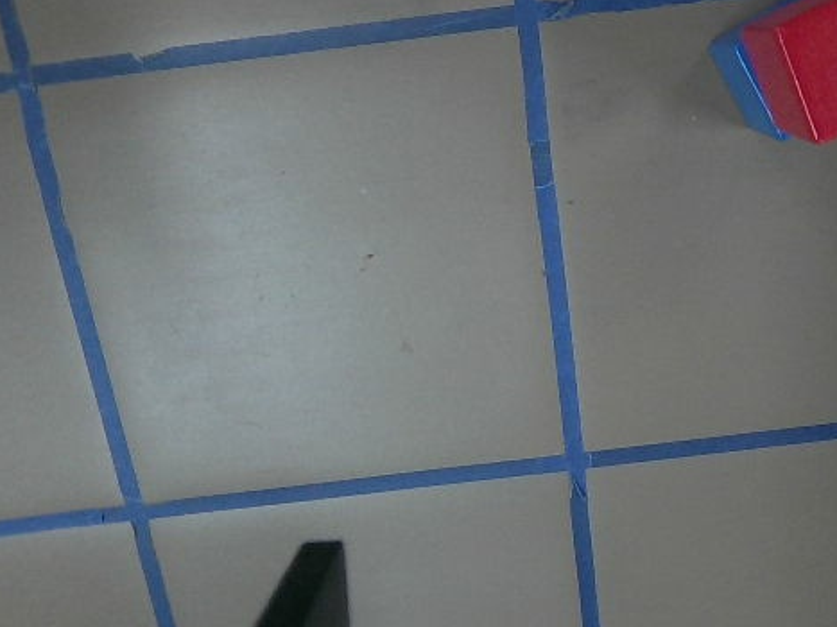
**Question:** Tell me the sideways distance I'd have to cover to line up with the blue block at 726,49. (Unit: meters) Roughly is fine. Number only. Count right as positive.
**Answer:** +0.07

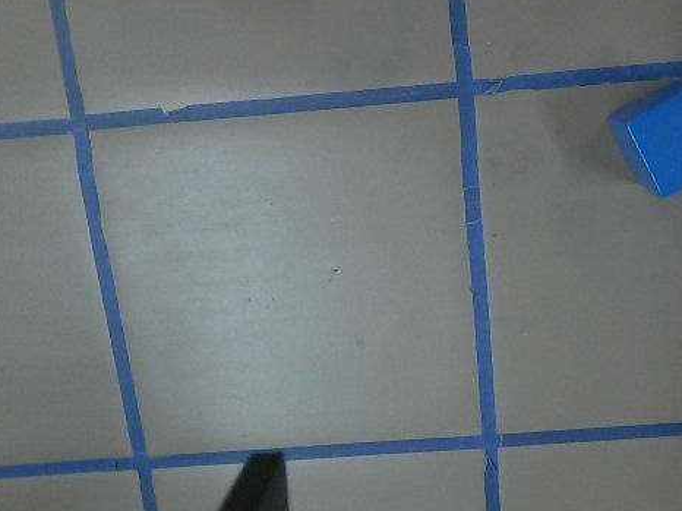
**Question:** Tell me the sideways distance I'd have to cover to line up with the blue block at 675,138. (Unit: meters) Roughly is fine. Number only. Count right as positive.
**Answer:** +0.12

